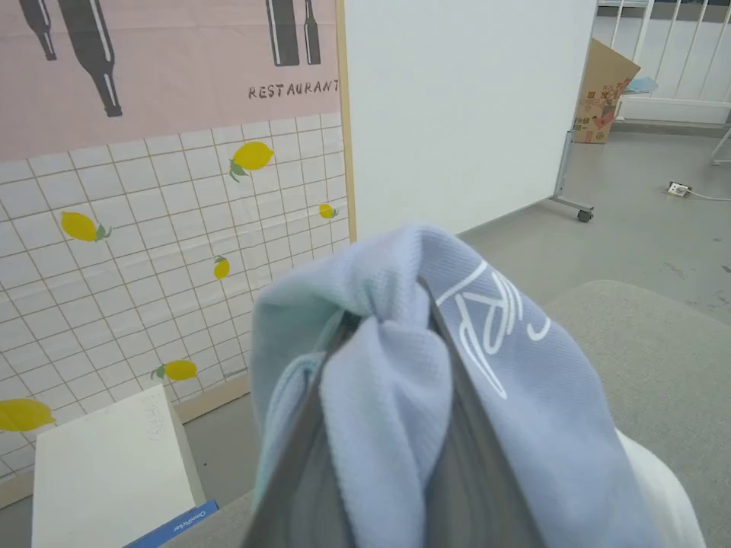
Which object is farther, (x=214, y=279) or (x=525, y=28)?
(x=525, y=28)

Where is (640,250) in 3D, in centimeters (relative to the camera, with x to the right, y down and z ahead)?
(98.2, -8.3, 130.0)

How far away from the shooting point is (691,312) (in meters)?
0.574

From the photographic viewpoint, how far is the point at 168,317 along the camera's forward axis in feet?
2.183

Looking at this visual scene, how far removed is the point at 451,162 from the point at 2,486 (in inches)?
48.18

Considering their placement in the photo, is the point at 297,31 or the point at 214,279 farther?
the point at 214,279

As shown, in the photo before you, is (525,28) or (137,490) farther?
(525,28)

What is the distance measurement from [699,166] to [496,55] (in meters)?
1.826

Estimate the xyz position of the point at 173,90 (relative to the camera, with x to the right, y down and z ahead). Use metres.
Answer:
(-0.267, -0.255, 0.515)

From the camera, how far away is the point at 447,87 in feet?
3.229

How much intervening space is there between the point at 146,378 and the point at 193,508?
26.3cm

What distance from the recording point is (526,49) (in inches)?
42.57

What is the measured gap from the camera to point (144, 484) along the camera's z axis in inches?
22.35

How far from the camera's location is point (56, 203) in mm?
500

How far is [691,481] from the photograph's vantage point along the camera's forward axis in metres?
0.343

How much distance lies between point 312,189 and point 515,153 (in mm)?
880

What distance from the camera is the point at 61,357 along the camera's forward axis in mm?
594

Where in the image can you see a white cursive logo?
(492, 320)
